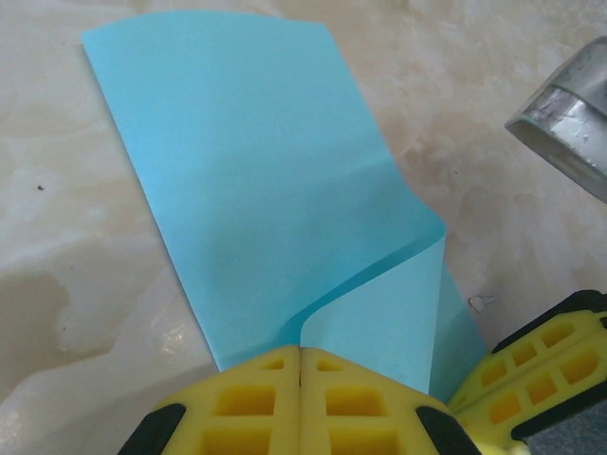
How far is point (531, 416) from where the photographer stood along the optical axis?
3.65 inches

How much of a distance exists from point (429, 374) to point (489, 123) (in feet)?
0.45

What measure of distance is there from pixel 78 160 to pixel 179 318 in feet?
0.17

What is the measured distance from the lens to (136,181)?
10.6cm

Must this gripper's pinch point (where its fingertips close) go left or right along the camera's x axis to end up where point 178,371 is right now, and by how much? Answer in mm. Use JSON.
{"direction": "left", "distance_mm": 32}

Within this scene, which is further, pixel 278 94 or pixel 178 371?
pixel 278 94

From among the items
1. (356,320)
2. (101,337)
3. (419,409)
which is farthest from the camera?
(356,320)

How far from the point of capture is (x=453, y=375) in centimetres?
13.6

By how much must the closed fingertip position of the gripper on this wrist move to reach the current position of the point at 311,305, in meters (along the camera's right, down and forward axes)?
(0.004, -0.011, 0.024)

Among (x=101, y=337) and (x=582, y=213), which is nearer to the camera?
(x=101, y=337)

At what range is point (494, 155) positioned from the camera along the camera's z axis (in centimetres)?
18.9

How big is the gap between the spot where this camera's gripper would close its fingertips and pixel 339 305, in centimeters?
3.1

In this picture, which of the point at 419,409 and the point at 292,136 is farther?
the point at 292,136

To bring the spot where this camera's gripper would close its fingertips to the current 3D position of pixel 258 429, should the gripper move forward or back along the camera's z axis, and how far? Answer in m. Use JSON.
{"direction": "back", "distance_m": 0.035}

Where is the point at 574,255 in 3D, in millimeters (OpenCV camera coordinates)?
(147, 13, 196)

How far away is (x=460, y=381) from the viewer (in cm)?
13.7

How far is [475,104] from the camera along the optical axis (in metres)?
0.20

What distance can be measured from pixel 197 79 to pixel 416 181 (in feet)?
0.31

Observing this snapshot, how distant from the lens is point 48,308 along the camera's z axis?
8.8 cm

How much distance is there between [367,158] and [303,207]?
0.04 meters

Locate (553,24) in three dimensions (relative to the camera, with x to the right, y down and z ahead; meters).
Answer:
(0.190, -0.153, 0.274)

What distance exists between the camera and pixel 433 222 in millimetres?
153

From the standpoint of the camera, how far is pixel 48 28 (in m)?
0.11

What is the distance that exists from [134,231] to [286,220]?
0.05 meters

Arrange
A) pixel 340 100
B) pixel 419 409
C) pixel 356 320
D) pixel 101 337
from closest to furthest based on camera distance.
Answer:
1. pixel 419 409
2. pixel 101 337
3. pixel 356 320
4. pixel 340 100

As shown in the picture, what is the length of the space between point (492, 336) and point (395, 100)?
10.8 centimetres

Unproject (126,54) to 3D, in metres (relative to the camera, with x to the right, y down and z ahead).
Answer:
(-0.053, -0.055, 0.115)
